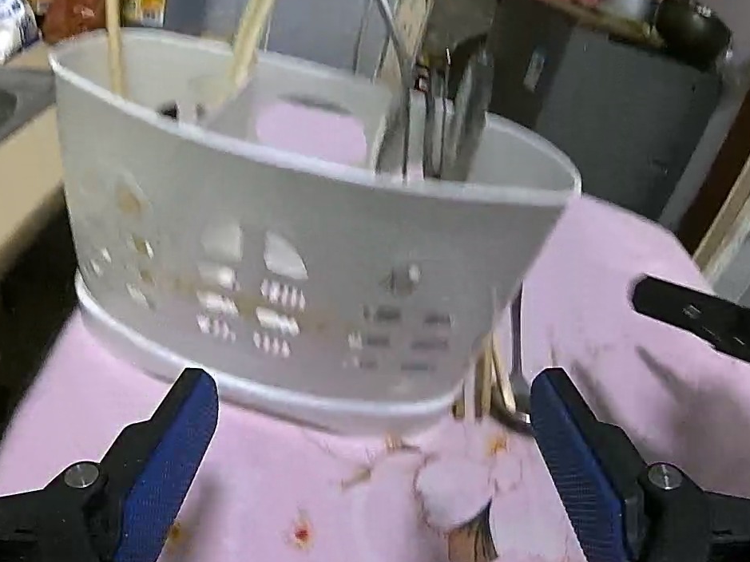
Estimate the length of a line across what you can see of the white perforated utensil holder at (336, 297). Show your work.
Real size ≈ 13.6 cm
Edges: (233, 400), (330, 69)
Apparent size = √((330 − 233)² + (400 − 69)²) = 345 px
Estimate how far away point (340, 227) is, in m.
0.14
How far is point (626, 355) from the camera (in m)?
0.27
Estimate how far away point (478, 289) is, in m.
0.15
